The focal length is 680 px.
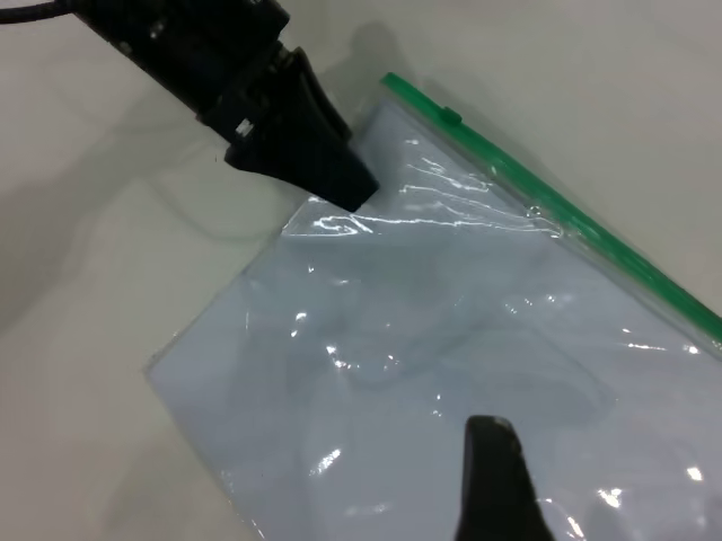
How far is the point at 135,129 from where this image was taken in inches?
19.27

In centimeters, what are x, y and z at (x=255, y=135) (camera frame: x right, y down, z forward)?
(-4.4, -6.2, 30.4)

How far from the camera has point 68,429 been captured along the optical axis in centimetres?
42.0

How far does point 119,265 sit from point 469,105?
0.808ft

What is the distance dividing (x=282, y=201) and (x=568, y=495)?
0.760 ft

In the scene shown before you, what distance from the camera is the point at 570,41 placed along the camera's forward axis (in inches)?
15.79

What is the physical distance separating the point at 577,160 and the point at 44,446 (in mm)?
353

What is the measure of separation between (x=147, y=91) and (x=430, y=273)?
26.4 cm

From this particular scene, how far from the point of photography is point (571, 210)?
1.173 feet

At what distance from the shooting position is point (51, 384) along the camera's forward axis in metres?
0.44

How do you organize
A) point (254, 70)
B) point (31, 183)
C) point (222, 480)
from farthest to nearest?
point (31, 183) → point (222, 480) → point (254, 70)

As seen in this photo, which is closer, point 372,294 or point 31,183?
point 372,294

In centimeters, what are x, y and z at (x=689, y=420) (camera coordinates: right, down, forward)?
(14.6, 6.3, 30.3)

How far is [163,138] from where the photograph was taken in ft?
1.57

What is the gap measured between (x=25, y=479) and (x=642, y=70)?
42.7 centimetres

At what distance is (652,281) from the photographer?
330mm

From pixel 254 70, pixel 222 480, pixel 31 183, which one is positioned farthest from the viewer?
pixel 31 183

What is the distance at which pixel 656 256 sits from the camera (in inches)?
13.14

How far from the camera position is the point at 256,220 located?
0.42 m

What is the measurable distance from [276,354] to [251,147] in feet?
0.42

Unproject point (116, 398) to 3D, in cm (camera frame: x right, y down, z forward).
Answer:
(-14.3, 7.4, 41.5)

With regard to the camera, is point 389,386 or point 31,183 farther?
point 31,183
